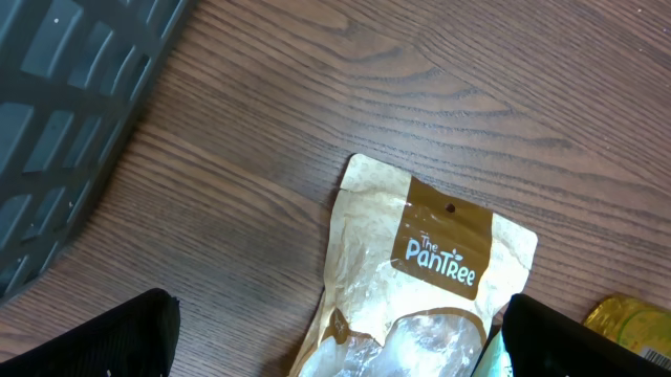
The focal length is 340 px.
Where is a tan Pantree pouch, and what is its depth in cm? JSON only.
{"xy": [430, 257], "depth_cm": 21.4}
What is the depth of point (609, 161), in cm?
25.5
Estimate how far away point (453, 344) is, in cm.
22.5
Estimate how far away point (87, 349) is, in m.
0.07
